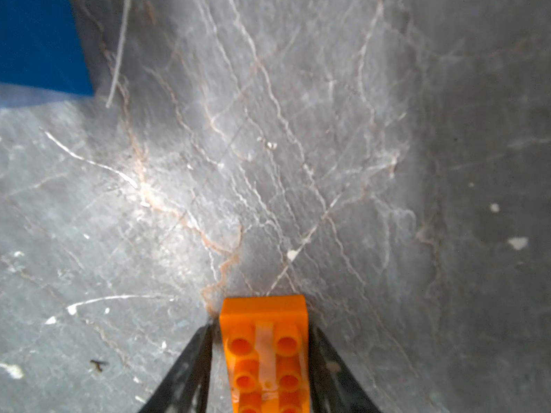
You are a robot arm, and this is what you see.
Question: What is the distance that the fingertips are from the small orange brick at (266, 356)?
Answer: 0.8 cm

